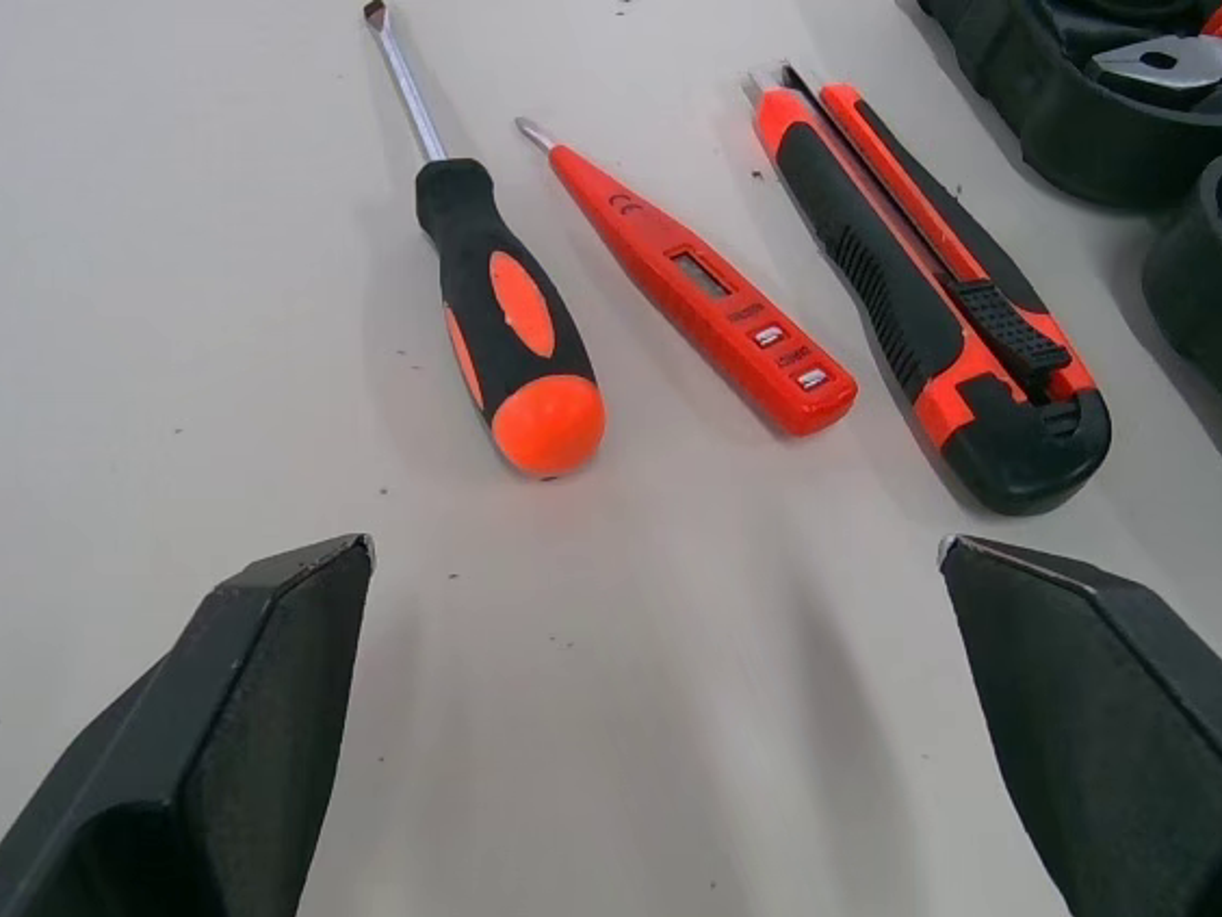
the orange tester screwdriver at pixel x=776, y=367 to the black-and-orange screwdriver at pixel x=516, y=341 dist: 2 inches
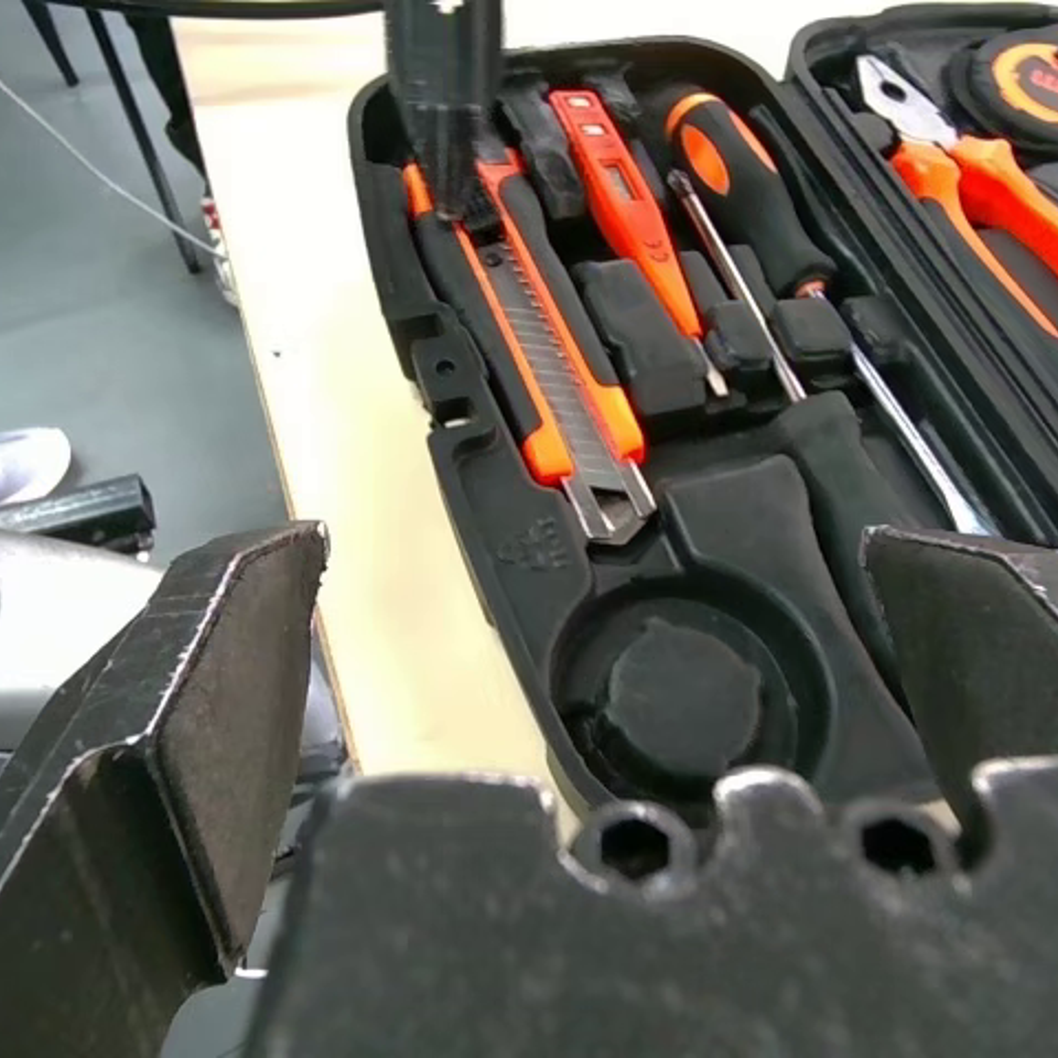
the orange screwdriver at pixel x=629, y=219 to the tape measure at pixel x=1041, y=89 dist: 6 inches
